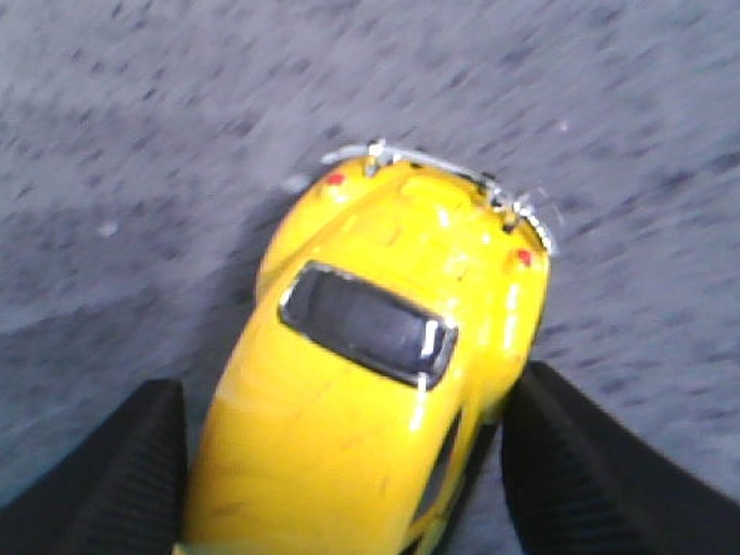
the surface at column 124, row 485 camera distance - 3.5in
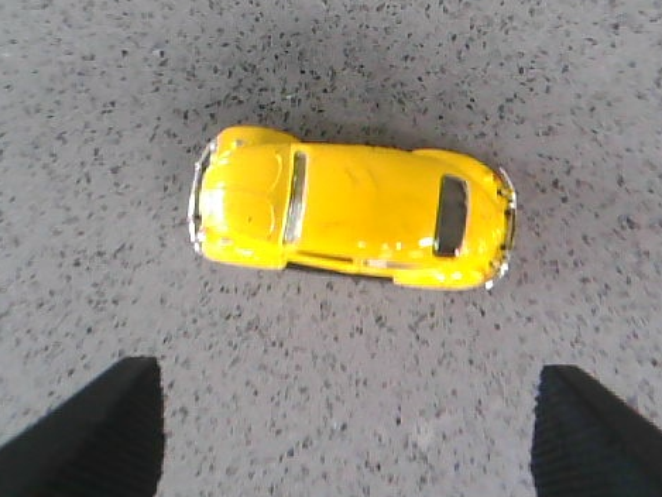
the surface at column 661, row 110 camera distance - 9.7in
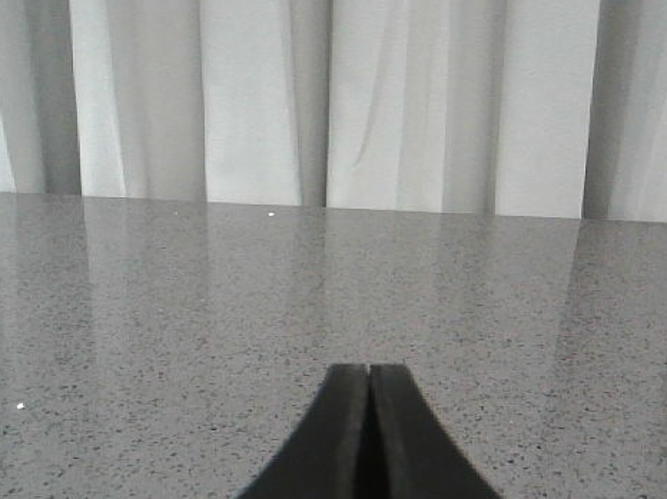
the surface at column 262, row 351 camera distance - 17.6in
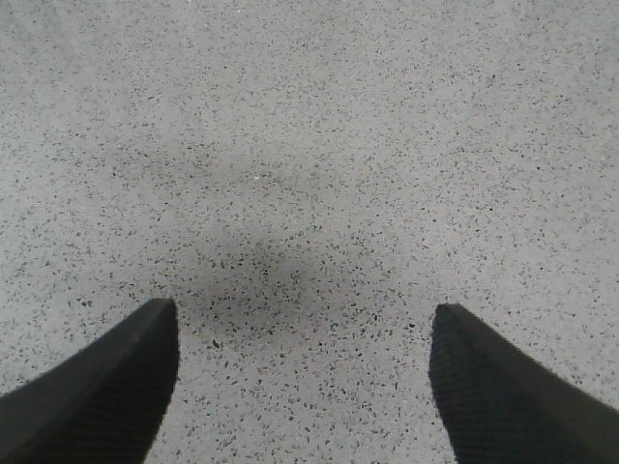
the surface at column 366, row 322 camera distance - 11.6in
